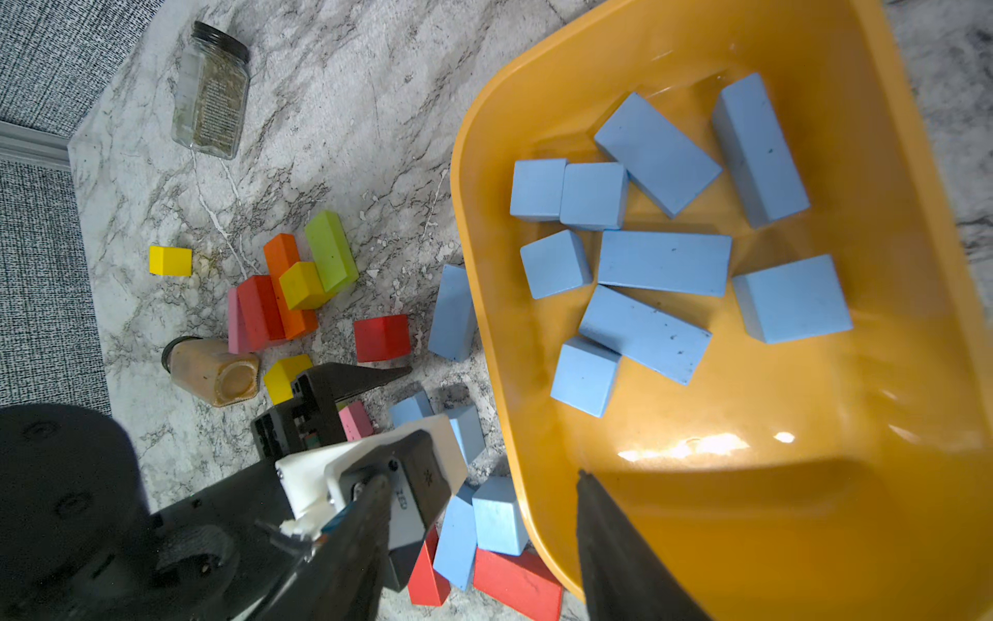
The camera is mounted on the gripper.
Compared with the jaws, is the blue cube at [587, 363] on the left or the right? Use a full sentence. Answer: In this image, the blue cube at [587, 363] sits on the gripper's right.
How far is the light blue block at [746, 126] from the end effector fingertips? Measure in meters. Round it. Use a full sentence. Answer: Distance from the claw tips to the light blue block at [746, 126] is estimated at 0.18 m.
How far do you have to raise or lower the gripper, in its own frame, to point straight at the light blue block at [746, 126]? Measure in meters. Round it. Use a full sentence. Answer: The gripper's vertical error to the light blue block at [746, 126], expressed in its own frame, is 0.08 m up.
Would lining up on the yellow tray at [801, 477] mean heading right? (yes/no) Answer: yes
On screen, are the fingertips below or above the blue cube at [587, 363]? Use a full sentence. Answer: The fingertips appear below the blue cube at [587, 363] in the 2D image.
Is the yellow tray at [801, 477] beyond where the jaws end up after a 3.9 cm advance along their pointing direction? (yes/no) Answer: yes
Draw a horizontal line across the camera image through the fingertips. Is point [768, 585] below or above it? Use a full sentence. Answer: In the camera image, point [768, 585] is below the fingertips.
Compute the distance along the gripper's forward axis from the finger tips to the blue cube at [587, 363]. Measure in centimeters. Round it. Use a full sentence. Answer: The remaining forward travel before the fingers are even with the blue cube at [587, 363] is 9 cm.
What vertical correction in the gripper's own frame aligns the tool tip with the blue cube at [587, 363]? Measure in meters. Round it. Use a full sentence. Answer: The TCP, moving up or down in the gripper frame to center on the blue cube at [587, 363], needs to go 0.02 m down.
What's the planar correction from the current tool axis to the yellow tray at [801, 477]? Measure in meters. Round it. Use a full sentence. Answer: The in-plane displacement from the gripper axis to the yellow tray at [801, 477] amounts to 0.16 m right and 0.06 m down.
